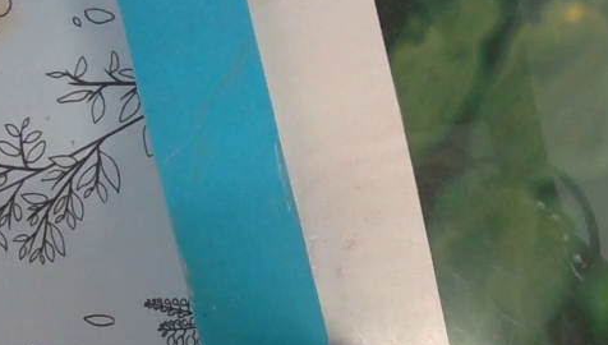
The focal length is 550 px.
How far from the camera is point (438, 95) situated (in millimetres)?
103

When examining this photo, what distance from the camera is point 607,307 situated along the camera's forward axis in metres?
0.107

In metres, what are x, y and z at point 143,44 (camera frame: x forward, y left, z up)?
(0.088, 0.025, 0.020)

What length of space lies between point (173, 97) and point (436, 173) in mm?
48

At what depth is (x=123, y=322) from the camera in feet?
0.321

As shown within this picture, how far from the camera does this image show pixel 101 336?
0.097 meters

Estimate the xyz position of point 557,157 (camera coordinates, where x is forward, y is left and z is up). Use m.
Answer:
(0.107, -0.048, 0.003)

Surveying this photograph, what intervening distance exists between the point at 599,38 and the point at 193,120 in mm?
81

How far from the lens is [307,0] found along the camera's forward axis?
10.0cm

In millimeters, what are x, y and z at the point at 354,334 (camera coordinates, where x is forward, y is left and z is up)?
(96, -9, -28)

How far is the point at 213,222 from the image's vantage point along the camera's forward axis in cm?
8.5

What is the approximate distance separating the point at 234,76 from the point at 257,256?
0.029 m

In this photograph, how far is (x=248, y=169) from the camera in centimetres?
8.7

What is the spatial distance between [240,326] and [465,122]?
0.180ft

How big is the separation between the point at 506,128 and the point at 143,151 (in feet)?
0.221

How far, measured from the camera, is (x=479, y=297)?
102 mm

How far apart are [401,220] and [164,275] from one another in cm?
4.4

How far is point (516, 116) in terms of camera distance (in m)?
0.106
